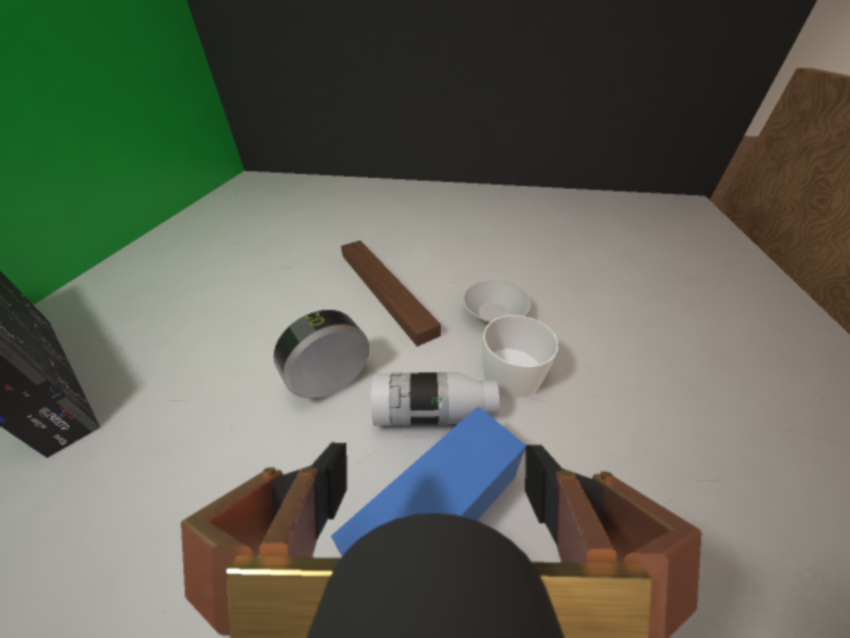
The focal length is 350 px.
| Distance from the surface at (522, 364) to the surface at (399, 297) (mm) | 170 |
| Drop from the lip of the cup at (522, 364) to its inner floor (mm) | 46 |
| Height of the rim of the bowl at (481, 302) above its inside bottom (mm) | 20 |
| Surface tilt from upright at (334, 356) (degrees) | 0 |
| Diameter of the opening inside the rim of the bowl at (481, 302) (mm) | 77 |
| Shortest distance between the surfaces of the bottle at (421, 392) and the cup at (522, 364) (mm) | 8 |
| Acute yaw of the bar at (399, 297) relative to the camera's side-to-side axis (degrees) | 59 |
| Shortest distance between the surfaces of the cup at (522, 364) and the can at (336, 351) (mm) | 112 |
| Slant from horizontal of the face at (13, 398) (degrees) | 90 |
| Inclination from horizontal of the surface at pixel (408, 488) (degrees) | 0 |
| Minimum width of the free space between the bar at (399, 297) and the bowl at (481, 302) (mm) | 37 |
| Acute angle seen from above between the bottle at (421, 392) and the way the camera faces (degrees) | 90 |
